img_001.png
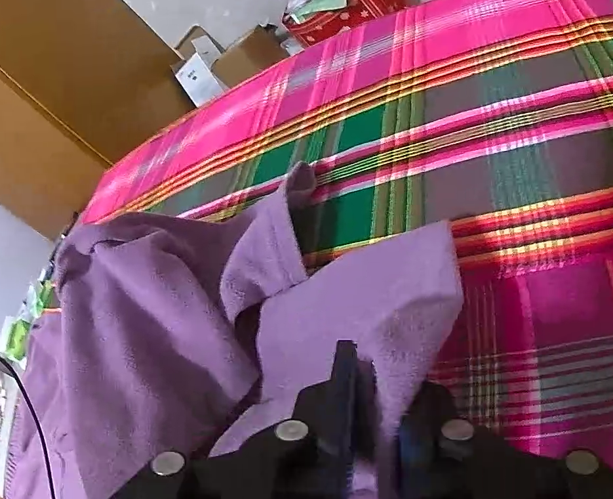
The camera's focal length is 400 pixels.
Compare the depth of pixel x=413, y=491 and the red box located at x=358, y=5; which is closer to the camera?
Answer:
Comparing pixel x=413, y=491 with the red box located at x=358, y=5, the nearer to the camera is pixel x=413, y=491.
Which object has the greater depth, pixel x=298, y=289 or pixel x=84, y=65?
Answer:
Comparing how far pixel x=298, y=289 and pixel x=84, y=65 are from the camera, the farther is pixel x=84, y=65.
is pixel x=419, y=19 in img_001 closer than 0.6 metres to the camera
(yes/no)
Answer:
Yes.
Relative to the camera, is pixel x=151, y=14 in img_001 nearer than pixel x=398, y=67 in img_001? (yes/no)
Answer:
No.
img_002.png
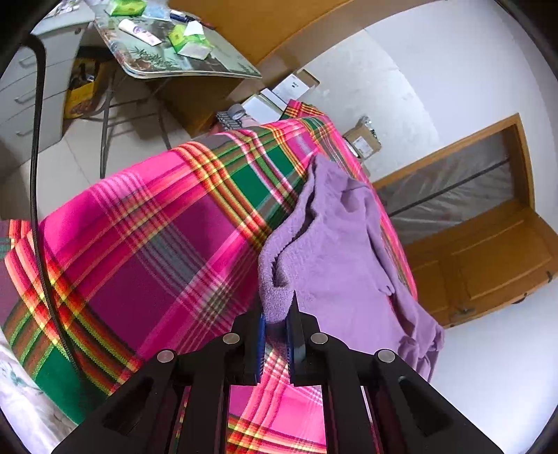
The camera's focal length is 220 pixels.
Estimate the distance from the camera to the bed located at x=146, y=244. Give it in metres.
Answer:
The distance between the camera and the bed located at x=146, y=244 comes out to 0.107 metres.
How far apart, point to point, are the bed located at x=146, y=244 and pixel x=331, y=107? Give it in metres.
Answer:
The segment joining the bed located at x=146, y=244 and pixel x=331, y=107 has a length of 1.468 metres.
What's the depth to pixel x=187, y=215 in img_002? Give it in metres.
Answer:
The distance between the lens and pixel x=187, y=215 in img_002 is 0.134 metres.
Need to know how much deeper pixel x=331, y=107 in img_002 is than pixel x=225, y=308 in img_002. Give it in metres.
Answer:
Along the viewing axis, pixel x=331, y=107 in img_002 lies beyond pixel x=225, y=308 in img_002 by 1.072 metres.
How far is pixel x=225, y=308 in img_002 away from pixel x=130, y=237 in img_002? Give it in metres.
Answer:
The actual distance between pixel x=225, y=308 in img_002 and pixel x=130, y=237 in img_002 is close to 0.074 metres.
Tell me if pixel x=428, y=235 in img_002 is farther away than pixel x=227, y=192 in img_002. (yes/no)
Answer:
Yes.
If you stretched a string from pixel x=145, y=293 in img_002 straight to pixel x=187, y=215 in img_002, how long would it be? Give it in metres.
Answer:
The 3D distance between pixel x=145, y=293 in img_002 and pixel x=187, y=215 in img_002 comes to 0.059 metres.
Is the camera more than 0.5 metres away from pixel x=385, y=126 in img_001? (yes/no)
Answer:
No.
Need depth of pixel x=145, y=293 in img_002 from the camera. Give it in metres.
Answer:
From the look of it, pixel x=145, y=293 in img_002 is 0.098 metres from the camera.
